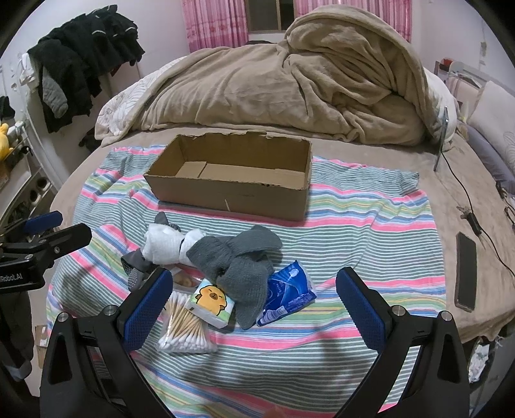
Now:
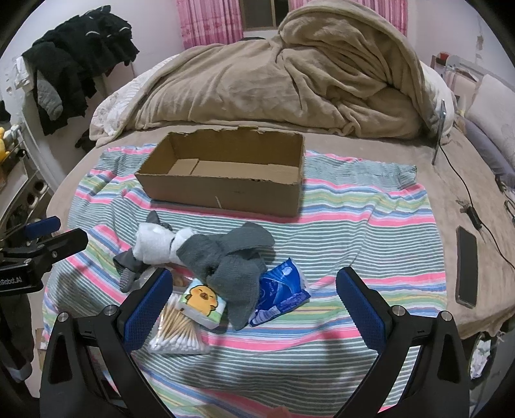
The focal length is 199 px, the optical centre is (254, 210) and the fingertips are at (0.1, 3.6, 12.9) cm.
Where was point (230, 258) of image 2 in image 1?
[240, 260]
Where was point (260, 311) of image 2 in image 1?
[268, 311]
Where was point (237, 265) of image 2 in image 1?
[247, 266]
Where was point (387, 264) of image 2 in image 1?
[389, 267]
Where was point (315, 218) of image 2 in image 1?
[321, 222]
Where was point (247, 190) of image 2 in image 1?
[255, 194]
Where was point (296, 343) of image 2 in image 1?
[302, 342]
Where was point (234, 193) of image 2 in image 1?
[242, 196]
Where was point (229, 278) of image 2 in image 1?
[238, 279]
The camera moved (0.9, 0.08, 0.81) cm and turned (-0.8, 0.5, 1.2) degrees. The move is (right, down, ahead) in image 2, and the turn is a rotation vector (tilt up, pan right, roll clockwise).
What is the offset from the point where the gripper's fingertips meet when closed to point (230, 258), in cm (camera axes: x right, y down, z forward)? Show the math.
Same point in image 1: (240, 260)
Lens distortion: small
Without the rotation = (240, 260) rotated by (0.8, -0.5, -1.2) degrees = (239, 257)
Shift in x = 239 - 230 = 9 px, too small to triangulate
Depth by eye: about 19.8 cm
Right of the camera = (x - centre x) * depth / focal length = (230 - 254) * 19.8 / 199 = -2.4 cm
Down from the camera = (y - centre y) * depth / focal length = (258 - 210) * 19.8 / 199 = 4.8 cm
From the fingertips = (right, down, depth) - fingertips = (-2.4, 4.8, 19.8) - (0.1, 3.6, 12.9) = (-2.5, 1.2, 6.9) cm
Between the fingers? no
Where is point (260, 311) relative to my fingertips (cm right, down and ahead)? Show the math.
Same point in image 1: (268, 311)
Lens distortion: small
Without the rotation = (268, 311) rotated by (0.8, -0.5, -1.2) degrees = (268, 307)
Shift in x = 268 - 260 = 8 px, too small to triangulate
Depth by eye: about 18.5 cm
Right of the camera: about 0.6 cm
Down from the camera: about 10.3 cm
From the fingertips = (right, down, depth) - fingertips = (0.6, 10.3, 18.5) - (0.1, 3.6, 12.9) = (0.5, 6.7, 5.6) cm
Between the fingers? no
